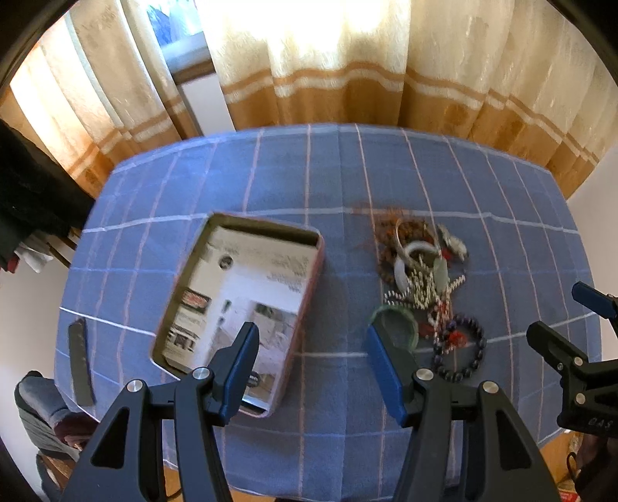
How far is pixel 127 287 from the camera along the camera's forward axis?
29.0 cm

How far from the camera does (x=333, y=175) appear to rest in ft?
1.112

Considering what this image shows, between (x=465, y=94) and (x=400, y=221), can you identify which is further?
(x=465, y=94)

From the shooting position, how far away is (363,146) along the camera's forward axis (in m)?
0.360

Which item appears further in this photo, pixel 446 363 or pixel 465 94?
pixel 465 94

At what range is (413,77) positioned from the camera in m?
0.501

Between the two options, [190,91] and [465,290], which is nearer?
[465,290]

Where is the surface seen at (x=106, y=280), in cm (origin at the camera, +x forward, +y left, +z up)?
(29.8, 35.6, -2.5)

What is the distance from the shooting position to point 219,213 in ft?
0.904

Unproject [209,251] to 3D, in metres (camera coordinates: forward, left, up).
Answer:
(0.294, 0.135, 0.018)

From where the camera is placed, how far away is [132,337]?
0.258 meters

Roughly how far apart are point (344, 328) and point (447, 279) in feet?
0.436

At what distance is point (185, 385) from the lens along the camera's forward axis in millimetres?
66

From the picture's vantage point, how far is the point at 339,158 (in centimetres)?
35.3

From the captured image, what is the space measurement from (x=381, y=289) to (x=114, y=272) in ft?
1.372

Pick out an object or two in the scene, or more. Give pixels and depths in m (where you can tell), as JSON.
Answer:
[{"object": "dark flat bar", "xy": [80, 361]}, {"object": "open pink tin", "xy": [239, 308], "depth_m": 0.270}]

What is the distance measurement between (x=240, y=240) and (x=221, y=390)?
0.836 feet

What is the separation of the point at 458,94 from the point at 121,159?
50.22 inches
